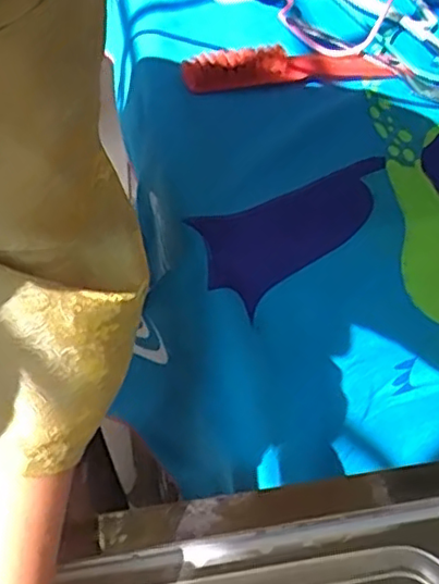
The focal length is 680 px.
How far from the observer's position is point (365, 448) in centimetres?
58.7

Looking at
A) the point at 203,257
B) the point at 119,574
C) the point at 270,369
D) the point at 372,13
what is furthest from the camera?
the point at 372,13

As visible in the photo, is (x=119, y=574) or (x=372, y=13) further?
(x=372, y=13)

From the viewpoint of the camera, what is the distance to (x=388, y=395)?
566 mm

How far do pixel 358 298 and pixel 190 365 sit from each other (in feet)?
0.424

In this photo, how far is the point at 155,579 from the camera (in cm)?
37.4

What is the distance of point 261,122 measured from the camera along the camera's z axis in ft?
1.624

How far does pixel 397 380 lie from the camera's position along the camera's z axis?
555 millimetres

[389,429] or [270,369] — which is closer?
[270,369]

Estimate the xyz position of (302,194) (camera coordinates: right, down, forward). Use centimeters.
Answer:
(5.7, -6.8, 46.5)

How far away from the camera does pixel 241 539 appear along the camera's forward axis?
14.87 inches

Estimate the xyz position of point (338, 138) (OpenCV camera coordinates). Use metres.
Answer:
(0.087, -0.113, 0.490)

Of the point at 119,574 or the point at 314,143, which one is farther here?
the point at 314,143

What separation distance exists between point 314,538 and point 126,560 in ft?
0.340

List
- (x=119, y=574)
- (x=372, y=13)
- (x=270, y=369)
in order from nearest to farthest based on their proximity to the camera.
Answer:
(x=119, y=574) → (x=270, y=369) → (x=372, y=13)

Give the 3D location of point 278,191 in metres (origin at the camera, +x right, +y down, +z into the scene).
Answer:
(0.041, -0.070, 0.466)

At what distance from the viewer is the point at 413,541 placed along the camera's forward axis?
394mm

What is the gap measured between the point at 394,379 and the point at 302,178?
0.190 meters

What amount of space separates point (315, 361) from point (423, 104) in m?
0.220

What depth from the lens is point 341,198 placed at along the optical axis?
0.458 metres

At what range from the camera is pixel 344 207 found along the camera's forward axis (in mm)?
454

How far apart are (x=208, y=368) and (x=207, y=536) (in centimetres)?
10.1

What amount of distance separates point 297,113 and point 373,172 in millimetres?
86
